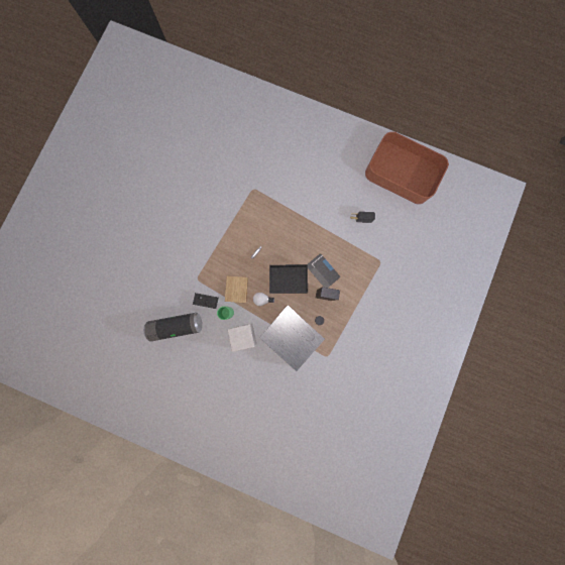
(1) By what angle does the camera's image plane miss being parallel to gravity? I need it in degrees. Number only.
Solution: 85
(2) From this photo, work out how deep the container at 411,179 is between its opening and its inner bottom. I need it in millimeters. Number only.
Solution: 40
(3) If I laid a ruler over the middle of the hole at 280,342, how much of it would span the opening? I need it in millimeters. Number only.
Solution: 19
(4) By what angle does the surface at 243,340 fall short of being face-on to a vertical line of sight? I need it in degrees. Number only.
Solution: 0
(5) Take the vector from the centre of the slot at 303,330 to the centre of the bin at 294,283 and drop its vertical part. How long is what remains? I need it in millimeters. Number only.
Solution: 134
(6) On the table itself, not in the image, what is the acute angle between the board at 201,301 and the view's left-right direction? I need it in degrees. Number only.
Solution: 11
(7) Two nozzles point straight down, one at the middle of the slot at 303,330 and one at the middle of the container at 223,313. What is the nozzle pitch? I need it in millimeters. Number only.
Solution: 203
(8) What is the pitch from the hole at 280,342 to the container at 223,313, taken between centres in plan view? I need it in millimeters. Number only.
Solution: 159
